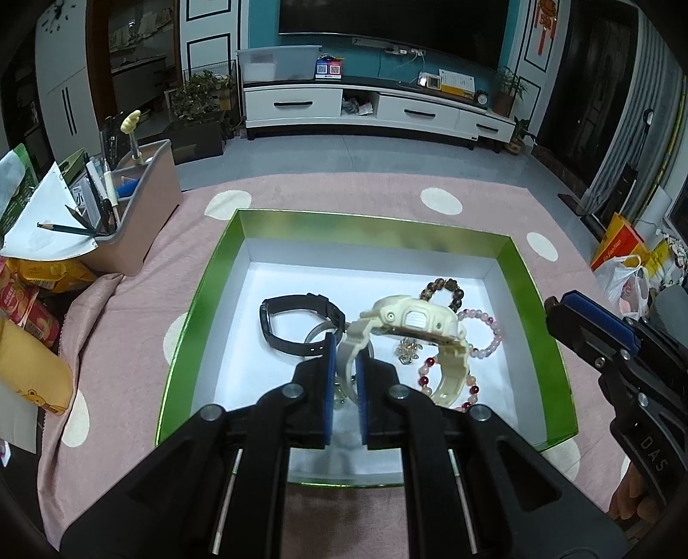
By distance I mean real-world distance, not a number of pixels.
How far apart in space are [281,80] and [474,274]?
1.608 metres

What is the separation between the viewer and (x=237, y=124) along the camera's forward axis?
1.506m

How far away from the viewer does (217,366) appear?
0.633ft

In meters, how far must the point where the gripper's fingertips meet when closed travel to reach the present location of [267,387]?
0.108

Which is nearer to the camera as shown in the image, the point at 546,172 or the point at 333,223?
the point at 333,223

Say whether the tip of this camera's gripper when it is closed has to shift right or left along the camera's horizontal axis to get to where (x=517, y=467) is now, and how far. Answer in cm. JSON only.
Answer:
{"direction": "right", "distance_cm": 4.7}

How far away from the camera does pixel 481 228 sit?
1.188 ft

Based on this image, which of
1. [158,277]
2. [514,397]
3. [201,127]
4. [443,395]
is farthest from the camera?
[201,127]

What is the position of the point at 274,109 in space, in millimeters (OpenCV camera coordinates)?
(-425, -1009, 1370)

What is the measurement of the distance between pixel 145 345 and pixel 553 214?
2.055 metres

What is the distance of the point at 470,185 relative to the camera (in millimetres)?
437

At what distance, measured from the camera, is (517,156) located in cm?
198.4

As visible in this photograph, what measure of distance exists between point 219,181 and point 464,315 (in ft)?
4.324

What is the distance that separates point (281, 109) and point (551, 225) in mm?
1559

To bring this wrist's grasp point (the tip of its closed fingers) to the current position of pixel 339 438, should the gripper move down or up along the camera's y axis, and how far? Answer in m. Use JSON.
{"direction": "down", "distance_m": 0.093}

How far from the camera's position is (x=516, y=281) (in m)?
0.223

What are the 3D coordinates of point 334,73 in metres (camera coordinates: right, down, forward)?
(-0.060, -1.258, 1.329)

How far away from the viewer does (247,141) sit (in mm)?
1512

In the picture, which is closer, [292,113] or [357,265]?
[357,265]

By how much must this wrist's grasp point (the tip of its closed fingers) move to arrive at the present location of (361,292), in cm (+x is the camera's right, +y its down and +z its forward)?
(1.8, -1.5, 13.5)

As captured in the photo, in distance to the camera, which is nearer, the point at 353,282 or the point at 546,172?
the point at 353,282

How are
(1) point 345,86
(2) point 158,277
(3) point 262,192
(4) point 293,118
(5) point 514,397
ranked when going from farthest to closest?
(4) point 293,118 > (1) point 345,86 > (3) point 262,192 > (2) point 158,277 > (5) point 514,397

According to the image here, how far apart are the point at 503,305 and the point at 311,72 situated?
1.652m

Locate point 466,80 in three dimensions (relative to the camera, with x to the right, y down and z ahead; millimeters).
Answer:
(981, -1539, 1529)

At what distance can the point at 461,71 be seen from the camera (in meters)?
1.487

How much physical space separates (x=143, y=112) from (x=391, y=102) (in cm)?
285.3

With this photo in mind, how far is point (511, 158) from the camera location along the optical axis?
1.890m
